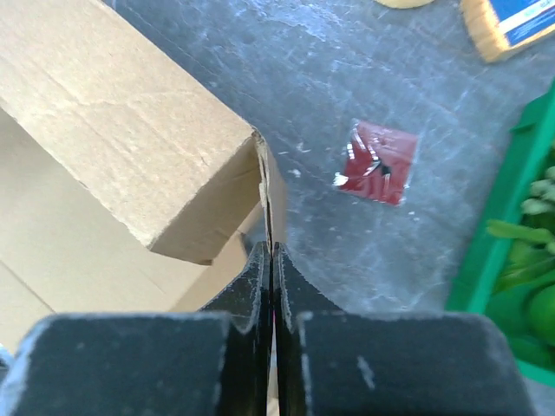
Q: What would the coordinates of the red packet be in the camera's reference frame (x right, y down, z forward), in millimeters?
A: (99, -54, 321)
